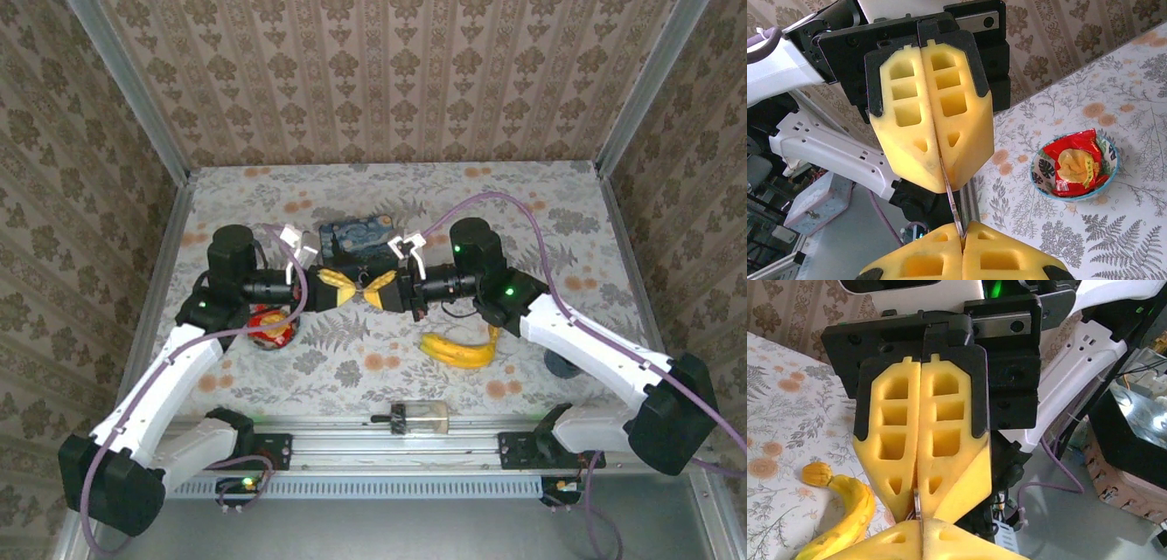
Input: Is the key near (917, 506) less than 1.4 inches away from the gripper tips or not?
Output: Yes.
